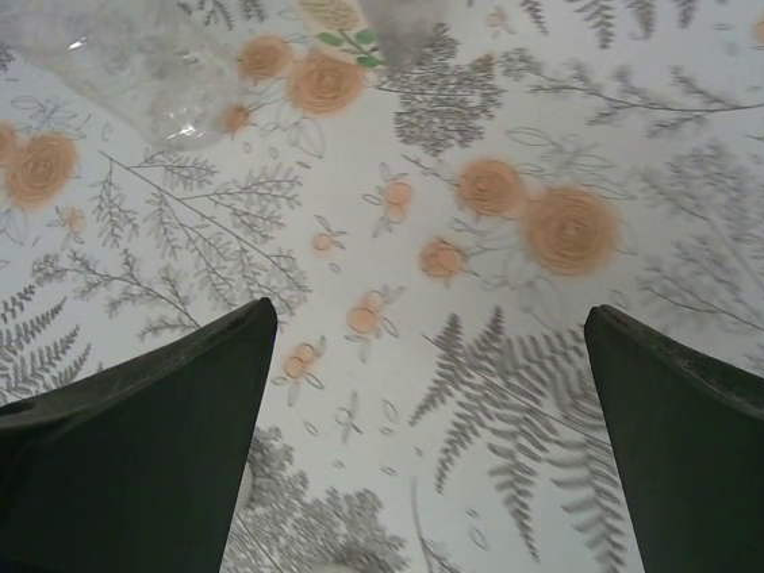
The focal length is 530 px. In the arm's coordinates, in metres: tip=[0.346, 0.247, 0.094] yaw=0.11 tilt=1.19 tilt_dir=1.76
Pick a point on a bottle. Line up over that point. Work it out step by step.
Bottle: pixel (95, 18)
Going straight down, the gripper lands at: (470, 350)
Error right in the picture ≈ -0.151 m
Error up in the picture ≈ 0.135 m
Picture right, in the arm's axes = (cos(yaw), sin(yaw)) = (cos(0.11), sin(0.11)) = (0.994, 0.110)
Picture up, in the arm's axes = (-sin(yaw), cos(yaw)) = (-0.110, 0.994)
Move = error right × picture right + error up × picture up = -0.151 × (0.994, 0.110) + 0.135 × (-0.110, 0.994) = (-0.165, 0.118) m
New position = tip + move = (0.346, 0.247) + (-0.165, 0.118) = (0.181, 0.365) m
Distance to move = √((-0.165)² + 0.118²) = 0.203 m
Lined up before the move (within 0.02 m)? 0.203 ≥ 0.02, so no
